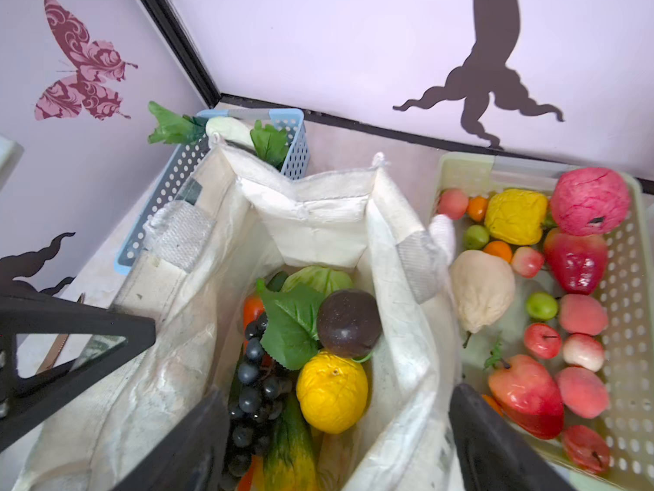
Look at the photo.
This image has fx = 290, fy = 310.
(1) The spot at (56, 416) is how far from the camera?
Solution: 166 millimetres.
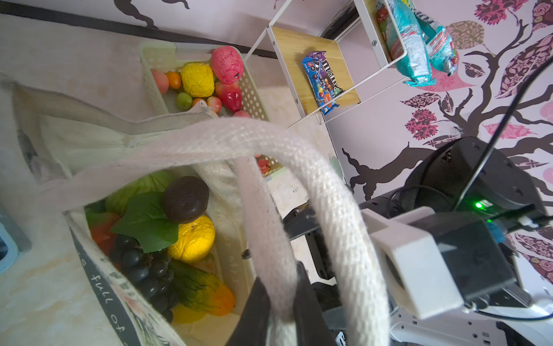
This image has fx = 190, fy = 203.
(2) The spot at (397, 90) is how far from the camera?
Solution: 615 millimetres.
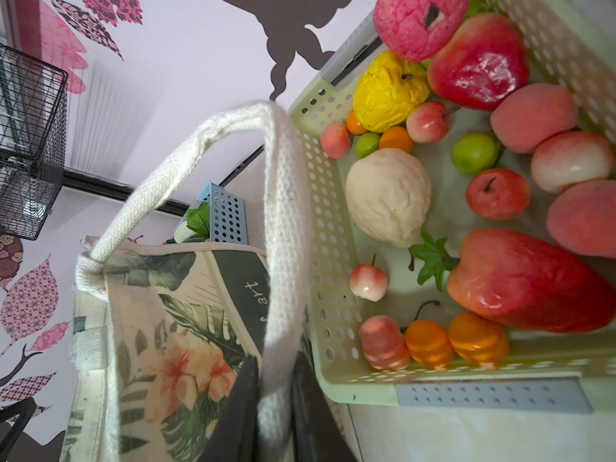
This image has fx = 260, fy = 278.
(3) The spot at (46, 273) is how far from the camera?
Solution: 525 millimetres.
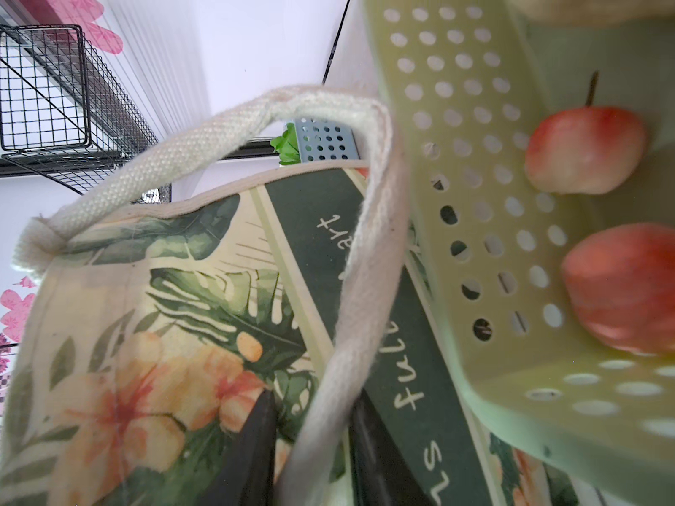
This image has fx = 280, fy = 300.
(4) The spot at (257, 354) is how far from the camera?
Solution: 125 millimetres.
